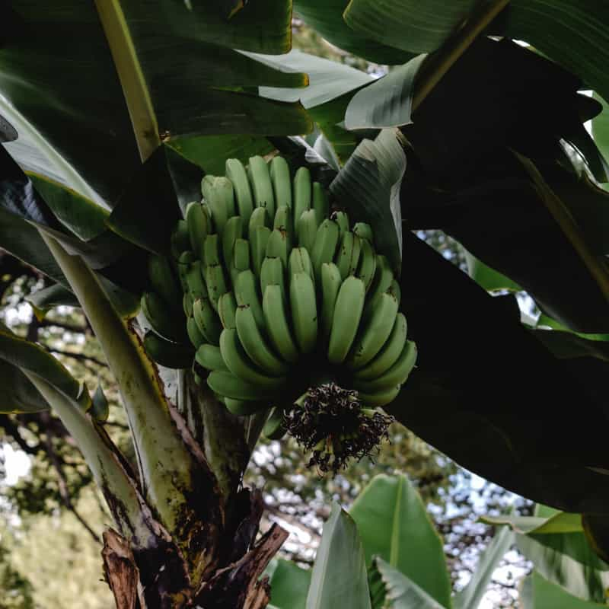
Measured across, the pale green leaf stalk at (148, 419) comes to 7cm.
To fit around the drooping leaf at (375, 190), the fingers should spread 12cm.
The distance separating the drooping leaf at (375, 190) and the banana bunch at (277, 295) is roughly 29cm.
For the banana bunch at (277, 295), the width is 46cm.
